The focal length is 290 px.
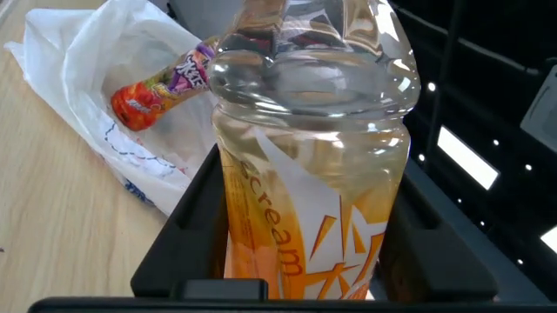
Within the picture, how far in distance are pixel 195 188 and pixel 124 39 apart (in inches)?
15.59

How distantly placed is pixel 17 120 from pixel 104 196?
9.5 cm

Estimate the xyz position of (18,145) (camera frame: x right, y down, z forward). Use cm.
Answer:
(-20.4, -1.0, 22.5)

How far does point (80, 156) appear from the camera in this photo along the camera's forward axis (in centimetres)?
28.3

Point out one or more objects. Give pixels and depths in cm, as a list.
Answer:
- bag (77, 96): 30.9 cm

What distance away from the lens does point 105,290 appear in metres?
0.225

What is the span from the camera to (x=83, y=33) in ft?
1.064

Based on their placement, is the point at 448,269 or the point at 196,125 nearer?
the point at 448,269

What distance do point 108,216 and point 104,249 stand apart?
3.7 cm

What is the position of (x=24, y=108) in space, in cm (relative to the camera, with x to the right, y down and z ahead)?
(-22.2, -4.4, 25.0)

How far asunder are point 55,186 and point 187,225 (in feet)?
0.717

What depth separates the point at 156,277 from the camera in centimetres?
6.6

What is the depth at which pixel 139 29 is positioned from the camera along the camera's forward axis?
15.56 inches

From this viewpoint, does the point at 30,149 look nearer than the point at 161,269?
No

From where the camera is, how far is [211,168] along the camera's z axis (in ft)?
0.347

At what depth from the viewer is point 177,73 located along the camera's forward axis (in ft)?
1.297

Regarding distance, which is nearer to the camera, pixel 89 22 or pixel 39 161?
pixel 39 161

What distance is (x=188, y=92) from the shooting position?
1.349 ft
